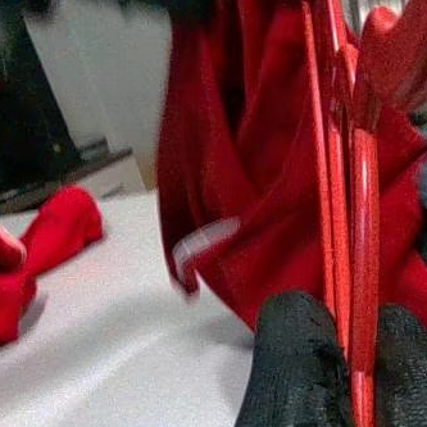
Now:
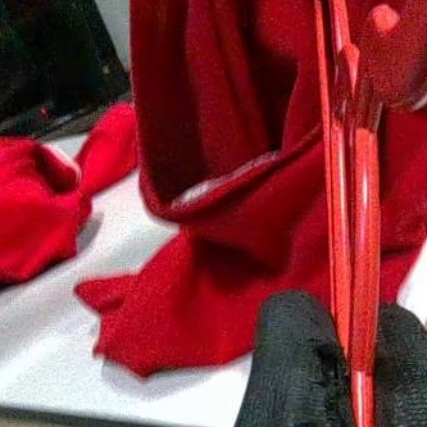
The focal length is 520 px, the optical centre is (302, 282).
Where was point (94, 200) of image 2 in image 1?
[38, 282]
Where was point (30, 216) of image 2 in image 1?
out of view
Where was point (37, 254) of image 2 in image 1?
out of view
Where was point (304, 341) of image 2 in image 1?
on the gripper
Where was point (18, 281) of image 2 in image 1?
out of view
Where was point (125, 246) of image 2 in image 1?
[70, 331]
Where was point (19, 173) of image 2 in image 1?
out of view
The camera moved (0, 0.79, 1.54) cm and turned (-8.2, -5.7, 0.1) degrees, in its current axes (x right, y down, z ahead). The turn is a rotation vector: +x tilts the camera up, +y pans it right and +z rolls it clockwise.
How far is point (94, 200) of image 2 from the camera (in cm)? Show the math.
In image 1: (38, 282)
Lens distortion: small
Corrected for the turn = (38, 282) rotated by (8.2, 5.7, -0.1) degrees = (98, 209)
Shift in y = 209 - 200 = 9 px, too small to triangulate
Depth by eye ≈ 65.6 cm
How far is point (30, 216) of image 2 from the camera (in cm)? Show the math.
In image 1: out of view, so can't triangulate
Depth by eye ≈ 49.3 cm
